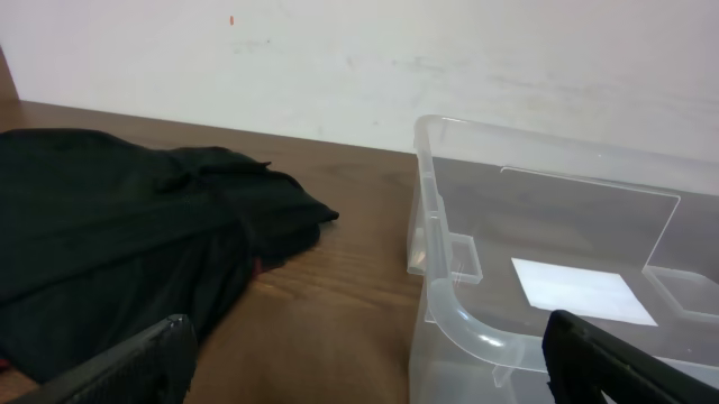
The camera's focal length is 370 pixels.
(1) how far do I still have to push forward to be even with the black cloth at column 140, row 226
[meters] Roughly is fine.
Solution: 0.16 meters
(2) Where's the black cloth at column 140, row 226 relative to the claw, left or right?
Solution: left
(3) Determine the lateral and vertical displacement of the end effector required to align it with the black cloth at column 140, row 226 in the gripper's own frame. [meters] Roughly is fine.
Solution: 0.16 meters left, 0.06 meters down
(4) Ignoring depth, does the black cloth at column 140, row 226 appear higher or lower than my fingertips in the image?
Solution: higher
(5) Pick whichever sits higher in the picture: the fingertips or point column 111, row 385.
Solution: the fingertips
